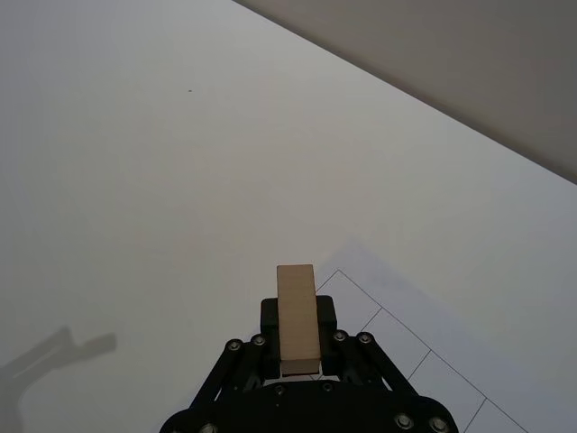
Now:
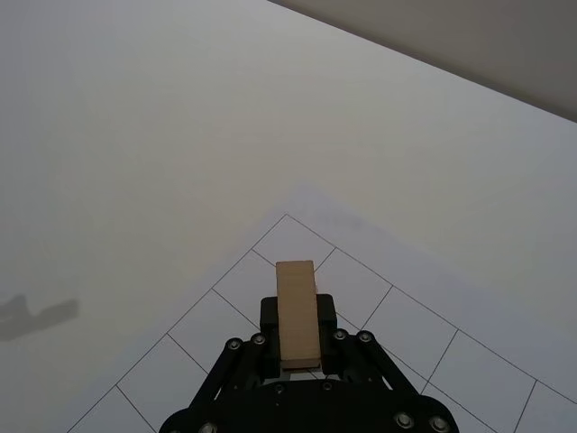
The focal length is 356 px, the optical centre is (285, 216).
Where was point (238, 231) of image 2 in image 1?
[258, 276]
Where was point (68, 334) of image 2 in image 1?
[109, 366]
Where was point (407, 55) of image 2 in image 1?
[421, 99]
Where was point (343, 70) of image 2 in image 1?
[360, 114]
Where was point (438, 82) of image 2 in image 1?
[449, 133]
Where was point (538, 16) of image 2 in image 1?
[546, 86]
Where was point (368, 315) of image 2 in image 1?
hidden
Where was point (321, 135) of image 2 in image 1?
[336, 183]
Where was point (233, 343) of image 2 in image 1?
on the gripper
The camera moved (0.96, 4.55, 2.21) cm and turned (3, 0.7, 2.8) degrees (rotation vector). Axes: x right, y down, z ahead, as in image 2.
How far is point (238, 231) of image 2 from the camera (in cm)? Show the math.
Same point in image 1: (258, 276)
Lens distortion: small
Corrected for the turn = (258, 276) rotated by (-3, -0.7, -2.8) degrees = (257, 297)
Shift in y = 297 - 231 = 66 px
Pixels from centre = 297 - 216 = 81 px
Depth = (focal length * move down - pixels from centre * move ahead) / shift = (356 * 4.55 - 81 * 2.21) / 66 = (1619.8 - 179.01) / 66 = 1440.79 / 66 = 21.8 cm
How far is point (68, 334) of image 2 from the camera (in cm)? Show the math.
Same point in image 1: (109, 366)
Lens distortion: small
Corrected for the turn = (109, 366) rotated by (-3, -0.7, -2.8) degrees = (107, 398)
Shift in y = 398 - 334 = 64 px
Pixels from centre = 398 - 216 = 182 px
Depth = (focal length * move down - pixels from centre * move ahead) / shift = (356 * 4.55 - 182 * 2.21) / 64 = (1619.8 - 402.22) / 64 = 1217.58 / 64 = 19.0 cm
